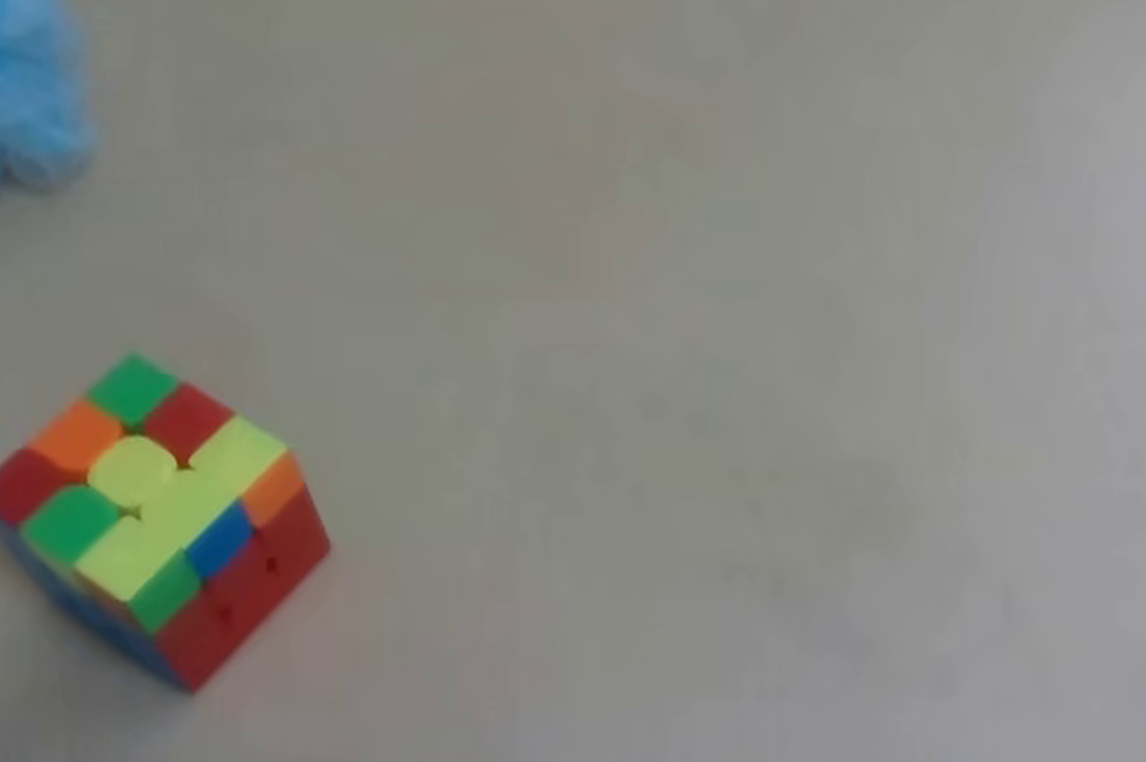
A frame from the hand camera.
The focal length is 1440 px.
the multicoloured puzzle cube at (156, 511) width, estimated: 2.9 inches.
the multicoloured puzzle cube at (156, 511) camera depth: 13.7 inches.
